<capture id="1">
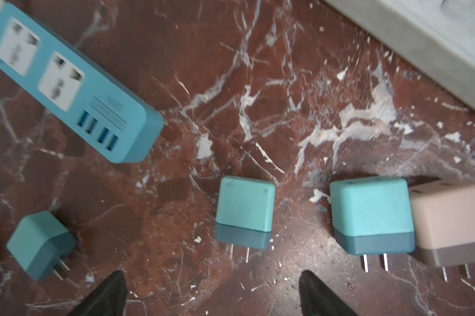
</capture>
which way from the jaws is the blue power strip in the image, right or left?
left

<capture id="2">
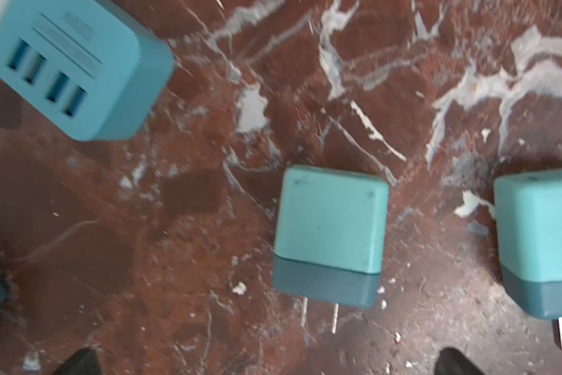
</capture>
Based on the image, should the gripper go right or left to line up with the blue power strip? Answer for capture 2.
left

